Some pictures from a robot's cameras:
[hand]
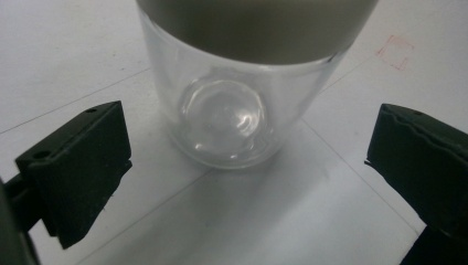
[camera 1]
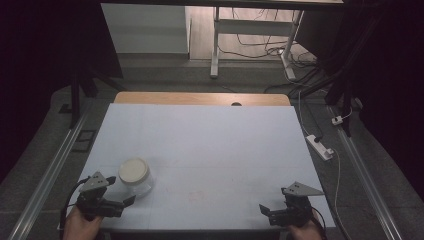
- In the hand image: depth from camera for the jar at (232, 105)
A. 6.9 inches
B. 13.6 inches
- A
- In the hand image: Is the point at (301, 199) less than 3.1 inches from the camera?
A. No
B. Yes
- A
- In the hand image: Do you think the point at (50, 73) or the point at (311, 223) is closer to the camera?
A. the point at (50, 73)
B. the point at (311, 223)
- B
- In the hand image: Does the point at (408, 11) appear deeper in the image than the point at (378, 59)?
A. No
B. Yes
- B
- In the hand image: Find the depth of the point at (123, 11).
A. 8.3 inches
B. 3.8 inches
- A
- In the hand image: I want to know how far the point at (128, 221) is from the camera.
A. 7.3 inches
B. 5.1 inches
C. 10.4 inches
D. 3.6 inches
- B
